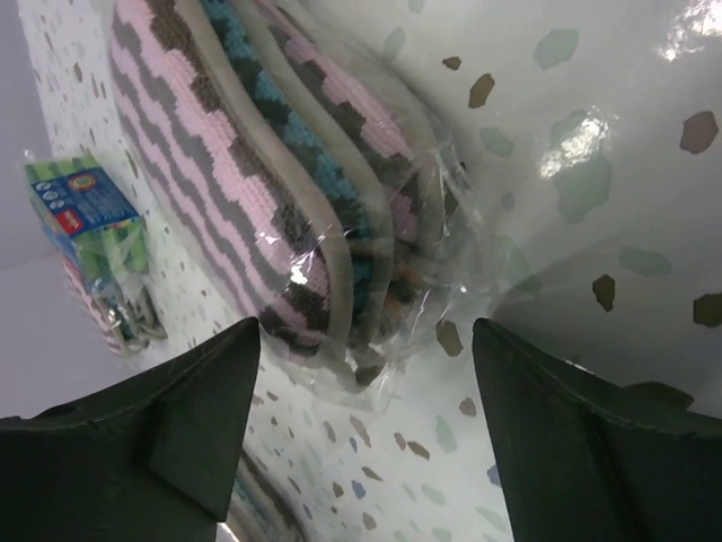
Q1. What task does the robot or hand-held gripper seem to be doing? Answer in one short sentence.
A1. It seems to be picking up or putting down a wrapped bundle of striped cloth.

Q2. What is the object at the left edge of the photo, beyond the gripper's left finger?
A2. A green pack with a blue label

Q3. Do you think pixel (399, 510) or the green pack located at (90, 215) is closer to the camera?
A3. Pixel (399, 510).

Q4. Check whether pixel (323, 46) lies at a greater depth than pixel (695, 399).
A4. Yes.

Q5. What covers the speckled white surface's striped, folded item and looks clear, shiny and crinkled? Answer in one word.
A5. Plastic

